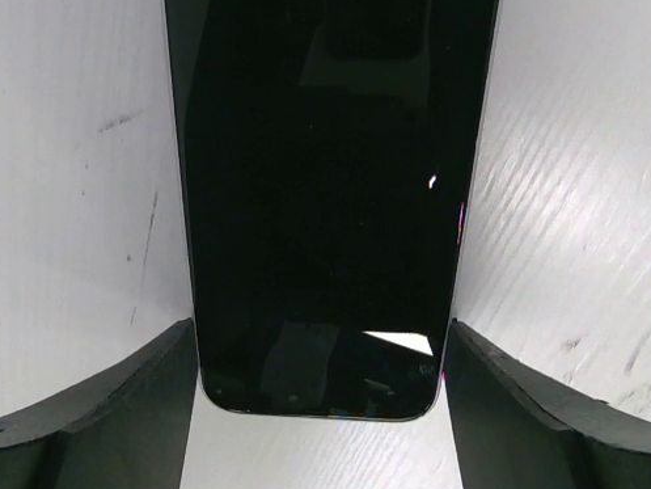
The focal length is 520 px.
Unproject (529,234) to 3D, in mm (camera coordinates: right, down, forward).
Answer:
(51, -3, 129)

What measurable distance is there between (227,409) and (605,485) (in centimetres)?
11.2

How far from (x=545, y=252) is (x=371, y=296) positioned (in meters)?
0.046

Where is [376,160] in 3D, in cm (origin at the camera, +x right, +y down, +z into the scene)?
(1.2, -1.9, 11.8)

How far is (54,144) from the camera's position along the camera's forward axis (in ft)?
0.420

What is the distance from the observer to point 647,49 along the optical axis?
0.355ft

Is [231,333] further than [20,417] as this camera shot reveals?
Yes

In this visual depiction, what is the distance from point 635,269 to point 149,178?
12.6 cm

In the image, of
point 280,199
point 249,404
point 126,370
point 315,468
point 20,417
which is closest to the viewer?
point 20,417

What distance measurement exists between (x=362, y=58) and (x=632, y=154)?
0.066 meters

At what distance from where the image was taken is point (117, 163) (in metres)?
0.129

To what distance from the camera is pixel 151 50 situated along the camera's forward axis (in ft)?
0.381

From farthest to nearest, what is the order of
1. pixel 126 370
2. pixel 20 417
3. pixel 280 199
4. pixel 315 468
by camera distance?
1. pixel 315 468
2. pixel 280 199
3. pixel 126 370
4. pixel 20 417

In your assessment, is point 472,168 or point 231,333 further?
point 231,333

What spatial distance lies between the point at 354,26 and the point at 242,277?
0.065 meters

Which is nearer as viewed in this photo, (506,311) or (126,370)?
(126,370)

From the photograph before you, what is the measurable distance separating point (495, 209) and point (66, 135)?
10.7 centimetres

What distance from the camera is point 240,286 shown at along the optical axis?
13.4 cm

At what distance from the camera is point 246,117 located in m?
0.116

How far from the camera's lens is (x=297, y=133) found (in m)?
0.117

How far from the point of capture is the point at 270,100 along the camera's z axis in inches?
4.50

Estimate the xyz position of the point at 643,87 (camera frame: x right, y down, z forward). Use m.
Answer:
(0.069, -0.034, 0.111)

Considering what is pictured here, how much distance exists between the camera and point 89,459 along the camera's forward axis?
0.078 meters
